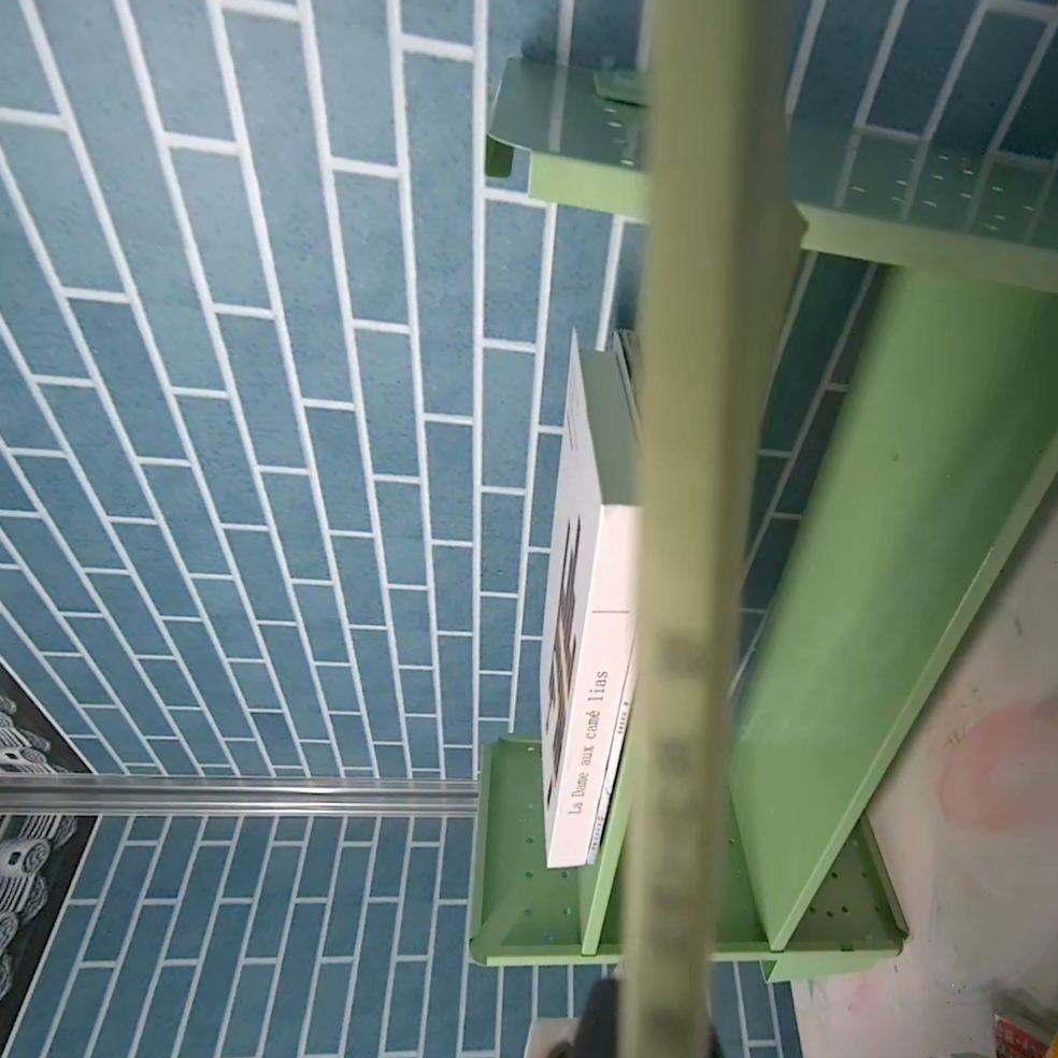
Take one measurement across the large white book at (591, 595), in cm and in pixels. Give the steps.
Physical size: about 29.8 cm
Edge pixels: (579, 865), (603, 349)
Apparent size = sqrt((603 - 579)^2 + (865 - 349)^2) = 517 px
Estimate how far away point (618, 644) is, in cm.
35.8
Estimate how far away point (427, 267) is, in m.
0.448
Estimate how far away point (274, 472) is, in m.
0.553
